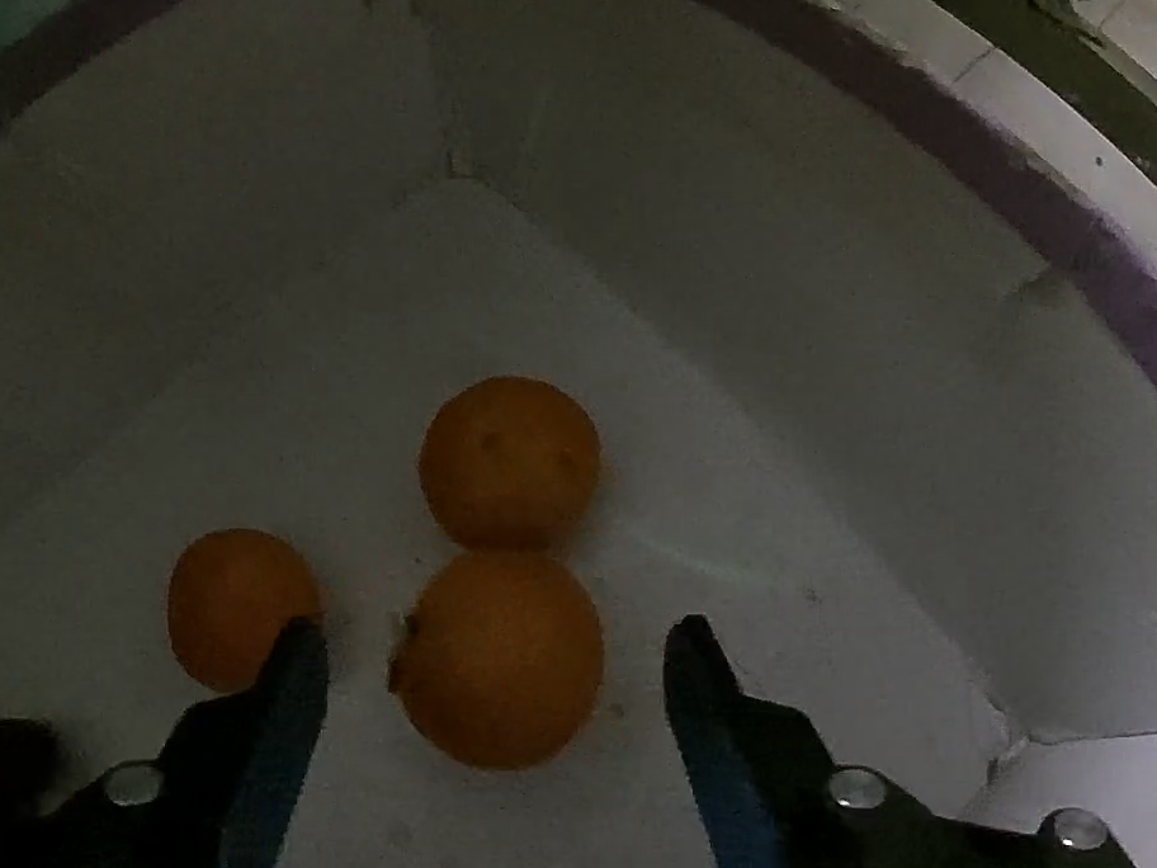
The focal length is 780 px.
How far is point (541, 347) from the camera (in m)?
0.218
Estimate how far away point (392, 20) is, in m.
0.182
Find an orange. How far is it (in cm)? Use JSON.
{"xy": [500, 652], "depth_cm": 15.0}
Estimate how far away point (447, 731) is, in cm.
15.2
